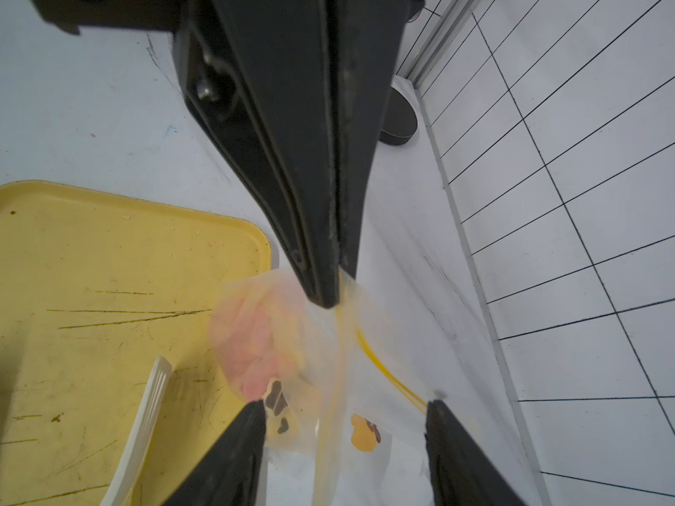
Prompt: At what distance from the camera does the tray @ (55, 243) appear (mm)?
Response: 240

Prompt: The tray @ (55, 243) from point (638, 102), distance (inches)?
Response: 22.4

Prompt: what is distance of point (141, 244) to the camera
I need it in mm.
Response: 265

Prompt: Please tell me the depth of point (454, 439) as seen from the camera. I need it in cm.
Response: 7.4

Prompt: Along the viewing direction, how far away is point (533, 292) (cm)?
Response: 38.2

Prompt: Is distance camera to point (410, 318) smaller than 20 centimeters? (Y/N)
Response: N.

